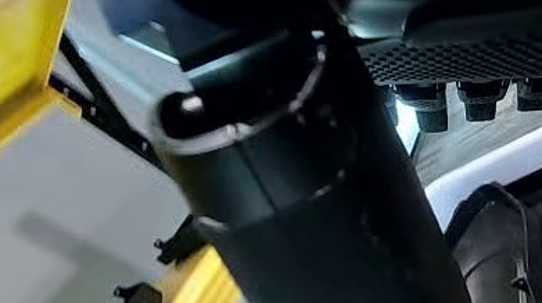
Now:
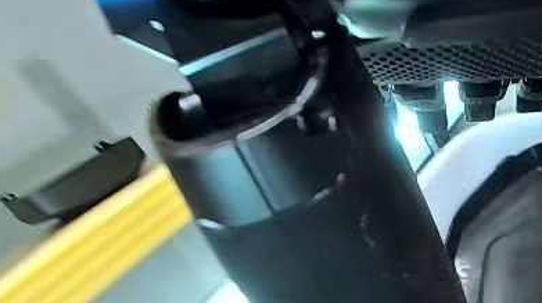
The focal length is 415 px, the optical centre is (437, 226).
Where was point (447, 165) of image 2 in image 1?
hidden
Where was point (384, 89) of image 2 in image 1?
on the gripper
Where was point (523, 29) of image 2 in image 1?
on the gripper
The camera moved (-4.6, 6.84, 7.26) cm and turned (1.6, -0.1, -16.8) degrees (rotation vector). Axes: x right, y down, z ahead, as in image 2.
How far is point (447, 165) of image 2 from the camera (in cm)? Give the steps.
Same point in image 1: hidden, so can't triangulate
Depth by eye ≈ 34.1 cm
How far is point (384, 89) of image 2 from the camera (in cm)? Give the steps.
Same point in image 1: it moves with the camera, so can't triangulate
Depth by eye ≈ 10.4 cm
